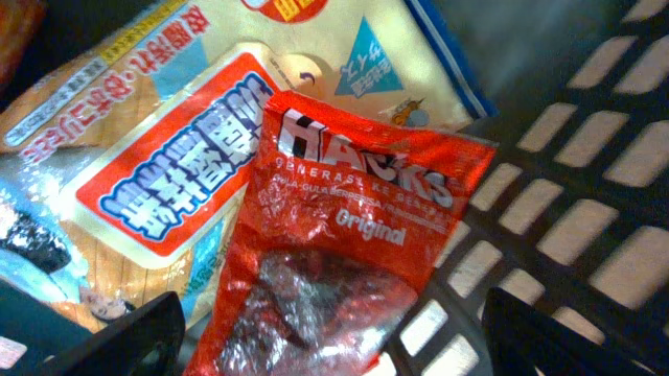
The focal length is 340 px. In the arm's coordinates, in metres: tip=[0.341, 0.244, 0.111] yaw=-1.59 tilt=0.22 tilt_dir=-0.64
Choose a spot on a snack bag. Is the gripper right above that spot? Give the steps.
Snack bag: at (361, 188)
Spot straight below the gripper: (319, 242)
Gap right in the picture ≈ 0.017 m
Gap up in the picture ≈ 0.022 m
Picture right, in the arm's axes = (cos(yaw), sin(yaw)) = (cos(-1.59), sin(-1.59)) = (-0.019, -1.000)
Picture up, in the arm's axes = (-sin(yaw), cos(yaw)) = (1.000, -0.019)
Move = gap right × picture right + gap up × picture up = 0.017 × (-0.019, -1.000) + 0.022 × (1.000, -0.019) = (0.022, -0.017) m
Target = tip + move = (0.341, 0.244) + (0.022, -0.017) = (0.363, 0.227) m
Distance to move = √(0.022² + (-0.017)²) = 0.028 m
Lined up (within 0.02 m)? 0.028 ≥ 0.02, so no
